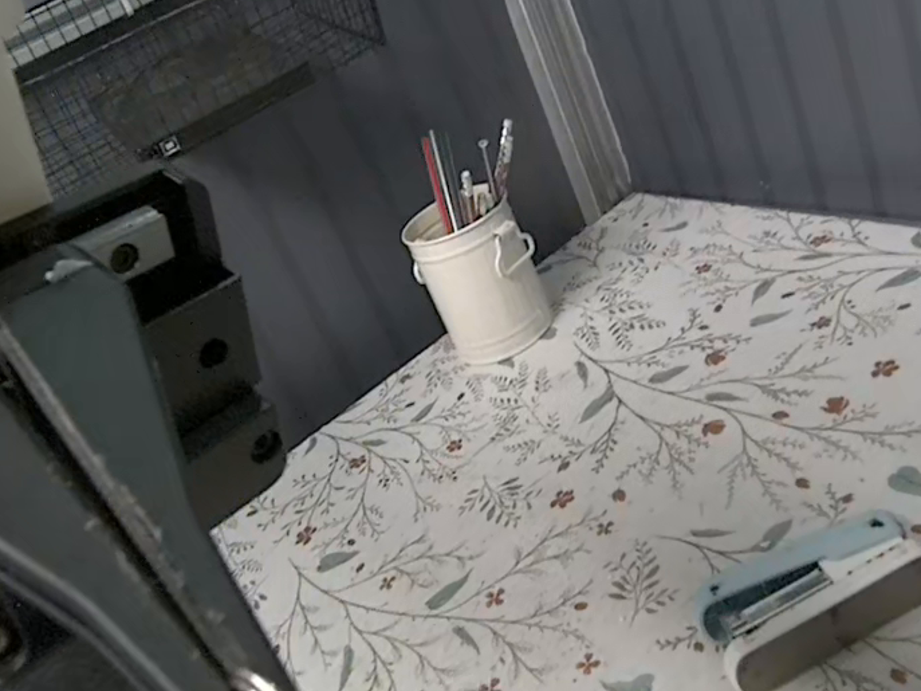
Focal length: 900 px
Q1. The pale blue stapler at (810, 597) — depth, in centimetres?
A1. about 40.5cm

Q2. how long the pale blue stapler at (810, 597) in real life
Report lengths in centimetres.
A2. about 9.8cm

